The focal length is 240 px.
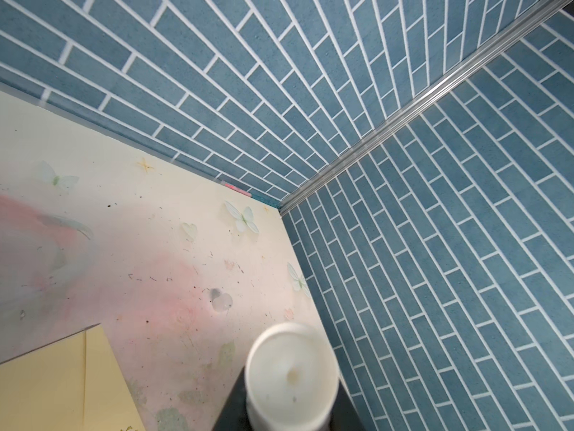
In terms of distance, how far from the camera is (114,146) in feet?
1.385

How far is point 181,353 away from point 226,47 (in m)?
0.449

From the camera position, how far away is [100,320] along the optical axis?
0.272m

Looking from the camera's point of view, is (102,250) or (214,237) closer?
(102,250)

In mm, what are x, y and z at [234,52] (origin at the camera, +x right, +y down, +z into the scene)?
(-89, -255, 432)

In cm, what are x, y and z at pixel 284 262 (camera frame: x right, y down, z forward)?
(-0.8, 12.8, 68.3)

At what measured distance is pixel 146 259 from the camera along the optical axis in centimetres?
35.7

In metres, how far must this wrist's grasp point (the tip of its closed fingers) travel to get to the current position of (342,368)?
0.721

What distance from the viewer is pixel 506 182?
1.900 feet

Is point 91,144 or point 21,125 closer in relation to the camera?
point 21,125

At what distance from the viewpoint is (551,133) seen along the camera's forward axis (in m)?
0.557

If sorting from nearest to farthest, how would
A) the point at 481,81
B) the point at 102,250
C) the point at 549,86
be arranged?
1. the point at 102,250
2. the point at 549,86
3. the point at 481,81

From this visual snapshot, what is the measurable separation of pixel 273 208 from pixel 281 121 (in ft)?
0.936

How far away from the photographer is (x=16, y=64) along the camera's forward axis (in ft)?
1.128

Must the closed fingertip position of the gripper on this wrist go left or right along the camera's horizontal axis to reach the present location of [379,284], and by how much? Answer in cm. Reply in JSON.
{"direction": "right", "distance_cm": 26.5}

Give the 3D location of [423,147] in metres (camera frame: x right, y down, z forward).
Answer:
(0.382, -0.173, 0.689)

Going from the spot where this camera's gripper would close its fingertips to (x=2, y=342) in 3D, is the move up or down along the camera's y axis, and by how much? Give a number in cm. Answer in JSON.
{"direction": "down", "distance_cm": 4.7}

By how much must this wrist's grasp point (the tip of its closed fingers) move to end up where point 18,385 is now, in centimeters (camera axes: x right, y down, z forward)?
(-23.5, 8.0, 10.8)

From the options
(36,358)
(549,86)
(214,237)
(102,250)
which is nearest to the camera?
(36,358)

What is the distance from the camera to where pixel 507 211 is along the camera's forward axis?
56.6 cm

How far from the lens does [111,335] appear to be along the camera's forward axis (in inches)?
10.69

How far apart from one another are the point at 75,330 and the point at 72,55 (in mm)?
351

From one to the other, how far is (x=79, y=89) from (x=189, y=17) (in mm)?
201

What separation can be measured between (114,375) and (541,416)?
77.8 cm

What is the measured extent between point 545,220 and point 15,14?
0.946 meters

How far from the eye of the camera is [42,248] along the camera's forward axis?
0.266 m

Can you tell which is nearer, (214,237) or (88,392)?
(88,392)
